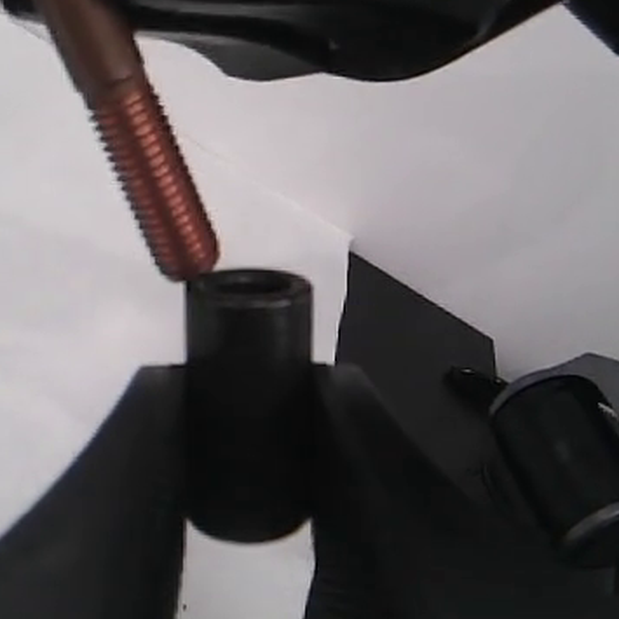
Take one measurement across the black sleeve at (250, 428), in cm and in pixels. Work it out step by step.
Physical size: about 3.5 cm
Edge pixels: (249, 269), (252, 542)
Size in the image = sqrt((252 - 249)^2 + (542 - 269)^2) = 273 px
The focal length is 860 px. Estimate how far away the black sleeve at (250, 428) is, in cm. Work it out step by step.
Depth = focal length * physical size / size in the image = 860 * 3.5 / 273 = 11.0 cm
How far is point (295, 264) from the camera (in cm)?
75.9
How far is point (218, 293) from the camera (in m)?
0.112
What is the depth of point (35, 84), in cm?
76.1
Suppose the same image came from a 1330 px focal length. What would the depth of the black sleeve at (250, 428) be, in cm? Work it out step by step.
Depth = focal length * physical size / size in the image = 1330 * 3.5 / 273 = 17.1 cm
